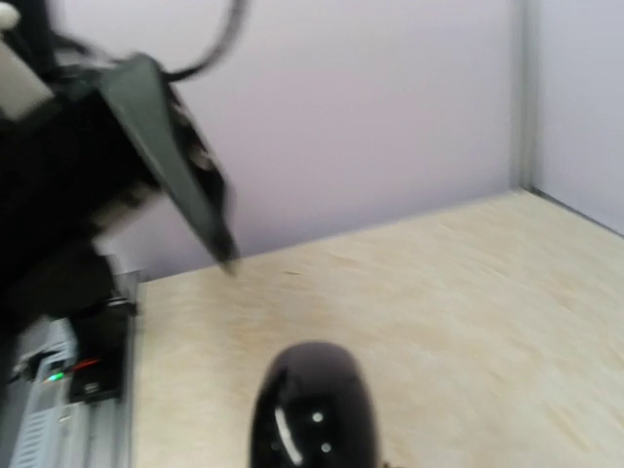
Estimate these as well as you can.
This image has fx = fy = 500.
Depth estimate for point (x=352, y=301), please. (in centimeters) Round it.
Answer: 63 centimeters.
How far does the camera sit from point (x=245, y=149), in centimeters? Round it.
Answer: 78 centimeters.
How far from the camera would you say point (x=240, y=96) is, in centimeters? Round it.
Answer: 75 centimeters.
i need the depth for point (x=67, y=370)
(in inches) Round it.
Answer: 22 inches.
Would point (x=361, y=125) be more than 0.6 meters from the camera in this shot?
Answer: Yes.
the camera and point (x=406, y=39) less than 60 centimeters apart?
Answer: No.
